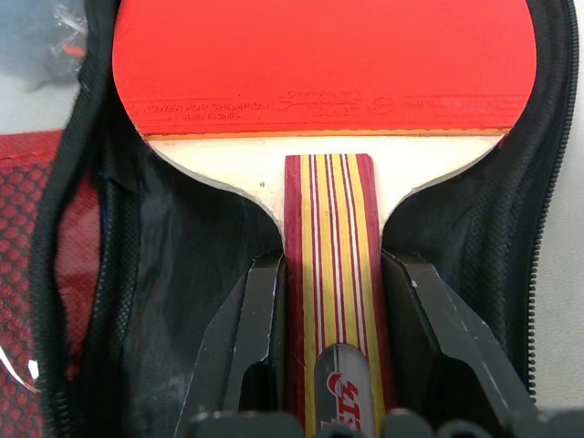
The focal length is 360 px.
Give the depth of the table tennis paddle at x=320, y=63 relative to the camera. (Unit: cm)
11.5 cm
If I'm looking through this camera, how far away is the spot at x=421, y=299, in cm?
6.8 cm
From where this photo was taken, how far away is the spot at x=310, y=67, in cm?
11.5 cm
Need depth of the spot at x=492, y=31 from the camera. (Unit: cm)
11.8 cm
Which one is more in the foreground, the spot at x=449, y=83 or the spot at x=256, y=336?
the spot at x=256, y=336
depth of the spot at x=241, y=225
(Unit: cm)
12.3 cm
